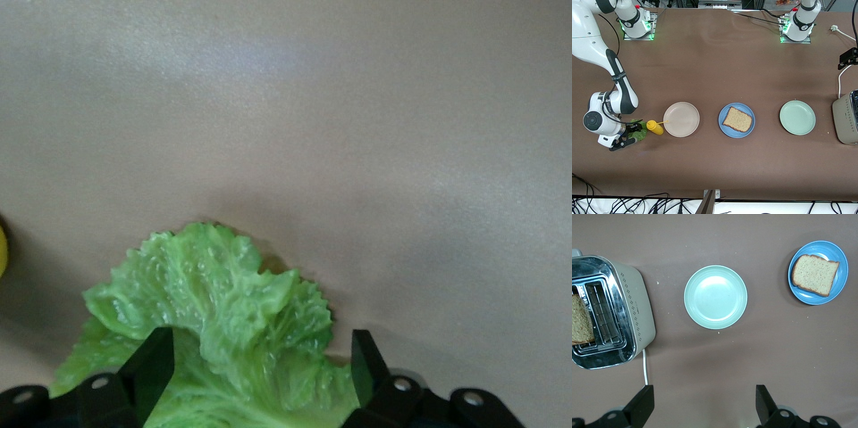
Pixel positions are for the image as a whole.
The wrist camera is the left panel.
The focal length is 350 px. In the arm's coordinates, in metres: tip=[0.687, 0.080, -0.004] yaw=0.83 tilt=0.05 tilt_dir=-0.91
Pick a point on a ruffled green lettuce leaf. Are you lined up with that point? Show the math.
Ruffled green lettuce leaf: at (224, 312)
Spot straight below the gripper: (265, 341)
Error right in the picture ~ -0.014 m
Error up in the picture ~ 0.025 m
Picture right, in the arm's axes = (cos(yaw), sin(yaw)) = (cos(0.83), sin(0.83)) = (0.675, 0.738)
Picture up, in the arm's axes = (-sin(yaw), cos(yaw)) = (-0.738, 0.675)
Move = error right * picture right + error up * picture up = -0.014 * (0.675, 0.738) + 0.025 * (-0.738, 0.675) = (-0.028, 0.007) m
Goal = tip + move = (0.687, 0.080) + (-0.028, 0.007) = (0.659, 0.087) m
Distance to move = sqrt((-0.028)**2 + 0.007**2) = 0.029 m
Lined up (within 0.02 m)? 0.029 >= 0.02, so no
